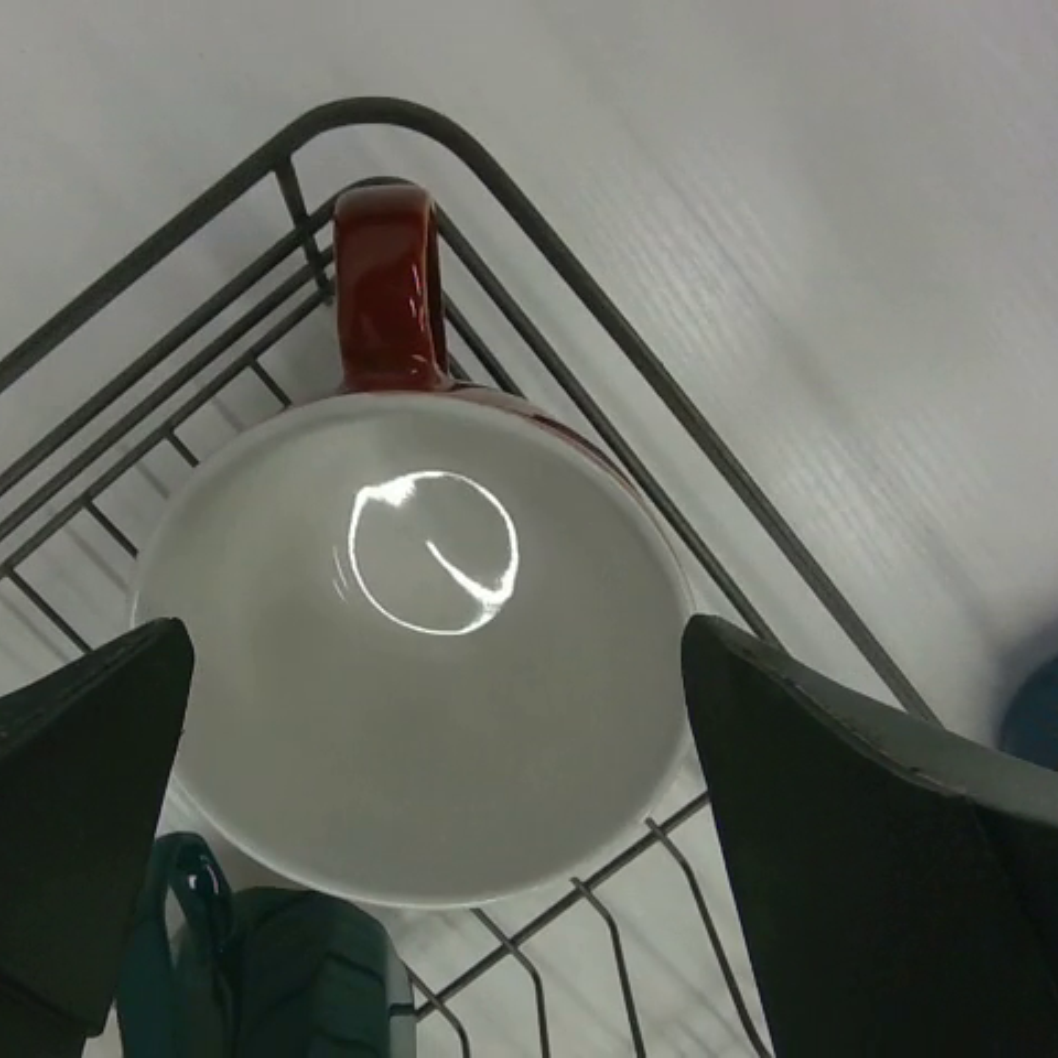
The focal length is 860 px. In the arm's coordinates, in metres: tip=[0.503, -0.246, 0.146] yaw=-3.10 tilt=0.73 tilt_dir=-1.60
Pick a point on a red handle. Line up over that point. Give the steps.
Red handle: pixel (384, 225)
Where the gripper would land: (417, 552)
Error right in the picture ≈ -0.008 m
Error up in the picture ≈ 0.073 m
Picture right, in the arm's axes = (cos(yaw), sin(yaw)) = (cos(-3.10), sin(-3.10)) = (-0.999, -0.042)
Picture up, in the arm's axes = (-sin(yaw), cos(yaw)) = (0.042, -0.999)
Move = error right · picture right + error up · picture up = -0.008 · (-0.999, -0.042) + 0.073 · (0.042, -0.999) = (0.011, -0.073) m
Target = tip + move = (0.503, -0.246) + (0.011, -0.073) = (0.514, -0.319) m
Distance to move = √(0.011² + (-0.073)²) = 0.074 m
Lined up before the move (within 0.02 m)? 0.074 ≥ 0.02, so no
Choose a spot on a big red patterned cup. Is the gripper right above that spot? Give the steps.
Big red patterned cup: pixel (433, 605)
Where the gripper would land: (417, 552)
Error right in the picture ≈ 0.004 m
Error up in the picture ≈ -0.015 m
Picture right, in the arm's axes = (cos(yaw), sin(yaw)) = (cos(-3.10), sin(-3.10)) = (-0.999, -0.042)
Picture up, in the arm's axes = (-sin(yaw), cos(yaw)) = (0.042, -0.999)
Move = error right · picture right + error up · picture up = 0.004 · (-0.999, -0.042) + (-0.015) · (0.042, -0.999) = (-0.005, 0.015) m
Target = tip + move = (0.503, -0.246) + (-0.005, 0.015) = (0.498, -0.231) m
Distance to move = √((-0.005)² + 0.015²) = 0.016 m
Lined up (within 0.02 m)? 0.016 < 0.02, so yes
